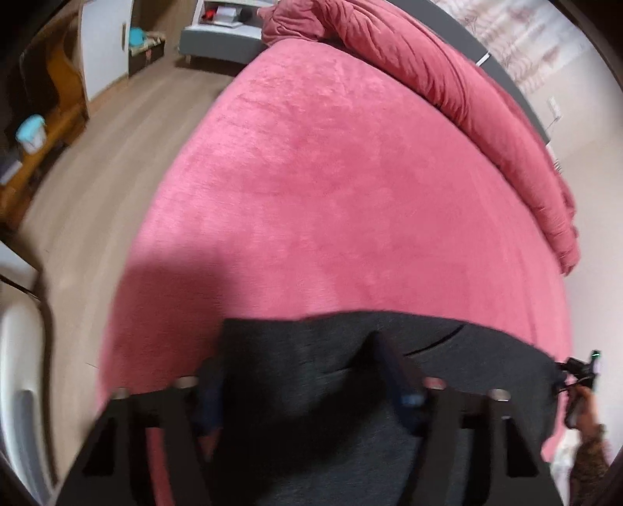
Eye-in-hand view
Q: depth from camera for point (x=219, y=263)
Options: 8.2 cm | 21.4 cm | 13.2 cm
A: 13.2 cm
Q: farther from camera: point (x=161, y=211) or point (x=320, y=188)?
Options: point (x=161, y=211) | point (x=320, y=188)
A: point (x=320, y=188)
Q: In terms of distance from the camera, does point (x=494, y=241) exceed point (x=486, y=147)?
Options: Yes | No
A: No
